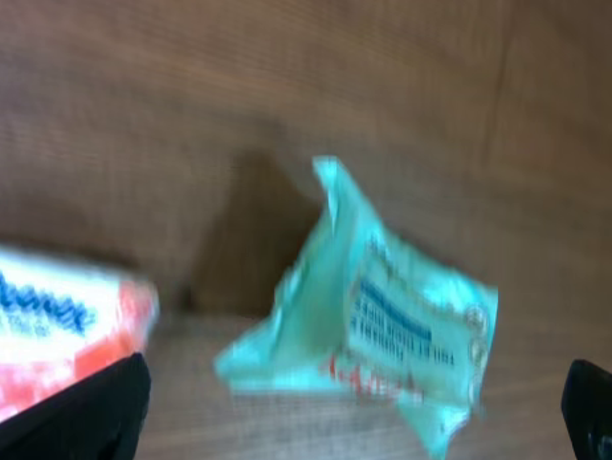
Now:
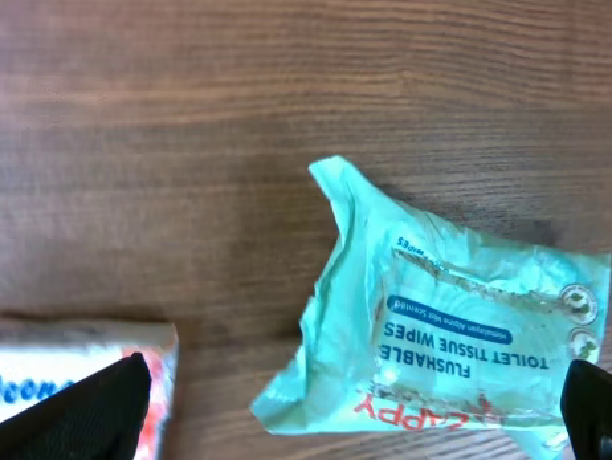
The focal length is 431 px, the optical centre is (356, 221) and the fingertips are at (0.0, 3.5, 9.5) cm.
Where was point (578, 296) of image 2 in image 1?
[477, 314]
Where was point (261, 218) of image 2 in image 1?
[245, 200]
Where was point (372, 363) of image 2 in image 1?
[344, 328]
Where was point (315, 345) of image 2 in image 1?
[291, 307]
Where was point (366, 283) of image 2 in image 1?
[347, 264]
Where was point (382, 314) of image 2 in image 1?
[355, 292]
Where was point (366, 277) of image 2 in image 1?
[348, 260]
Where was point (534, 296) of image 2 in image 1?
[449, 307]
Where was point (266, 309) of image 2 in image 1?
[232, 283]
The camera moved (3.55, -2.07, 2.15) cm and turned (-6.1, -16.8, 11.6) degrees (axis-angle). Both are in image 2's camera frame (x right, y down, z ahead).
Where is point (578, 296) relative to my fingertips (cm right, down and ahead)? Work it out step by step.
Match in image 1: (477, 314)
Lens distortion: small
Corrected for the turn = (477, 314) rotated by (6.1, 16.8, -11.6) degrees = (641, 233)
Parallax in x = 641 - 578 = 63 px
Pixels from centre = 641 - 356 = 285 px
Depth = (focal length * move right - pixels from centre * move ahead) / parallax = (431 * 3.55 - 285 * 2.15) / 63 = (1530.05 - 612.75) / 63 = 917.3 / 63 = 14.6 cm
Right of the camera = (x - centre x) * depth / focal length = (578 - 356) * 14.6 / 431 = 7.5 cm
Down from the camera = (y - centre y) * depth / focal length = (296 - 221) * 14.6 / 431 = 2.5 cm
From the fingertips = (right, down, depth) - fingertips = (7.5, 2.5, 14.6) - (0.0, 3.5, 9.5) = (7.5, -1.0, 5.1) cm
Would the fingertips close on that exact spot? no
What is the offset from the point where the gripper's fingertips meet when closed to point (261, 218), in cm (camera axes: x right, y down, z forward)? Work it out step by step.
Match in image 1: (245, 200)
Lens distortion: small
Corrected for the turn = (245, 200) rotated by (6.1, 16.8, -11.6) degrees = (366, 165)
Parallax in x = 366 - 261 = 105 px
Pixels from centre = 366 - 356 = 10 px
Depth = (focal length * move right - pixels from centre * move ahead) / parallax = (431 * 3.55 - 10 * 2.15) / 105 = (1530.05 - 21.5) / 105 = 1508.55 / 105 = 14.4 cm
Right of the camera = (x - centre x) * depth / focal length = (261 - 356) * 14.4 / 431 = -3.2 cm
Down from the camera = (y - centre y) * depth / focal length = (218 - 221) * 14.4 / 431 = -0.1 cm
From the fingertips = (right, down, depth) - fingertips = (-3.2, -0.1, 14.4) - (0.0, 3.5, 9.5) = (-3.2, -3.6, 4.9) cm
Would the fingertips close on that exact spot? no
